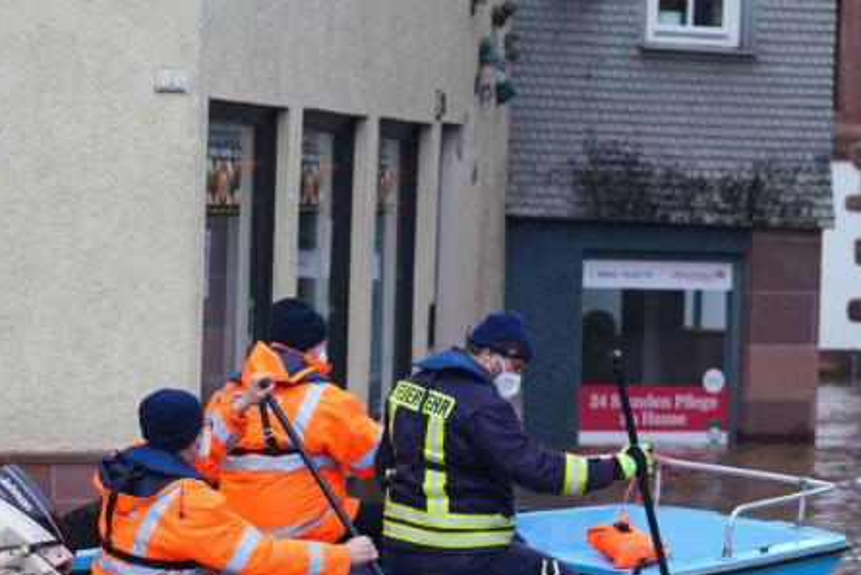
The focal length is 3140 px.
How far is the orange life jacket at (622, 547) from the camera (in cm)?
1374.2
